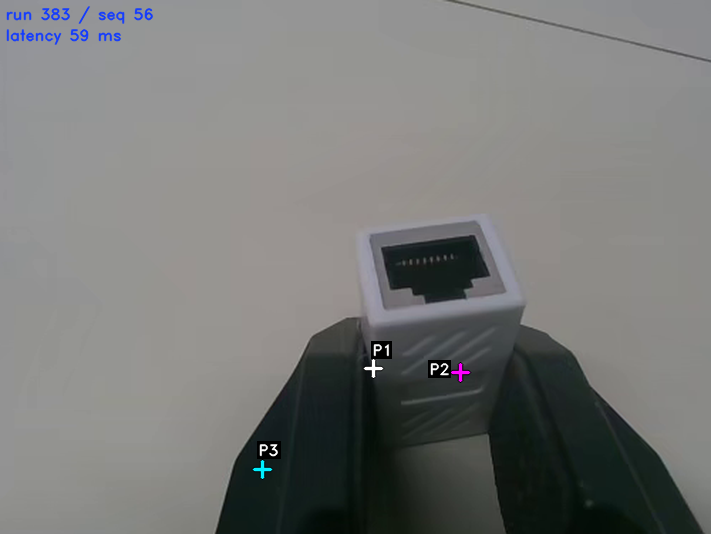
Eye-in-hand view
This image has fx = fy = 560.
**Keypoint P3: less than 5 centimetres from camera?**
no

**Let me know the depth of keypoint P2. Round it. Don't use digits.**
eight centimetres

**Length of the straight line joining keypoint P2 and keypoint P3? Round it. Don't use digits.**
three centimetres

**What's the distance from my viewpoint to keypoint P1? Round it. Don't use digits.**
eight centimetres

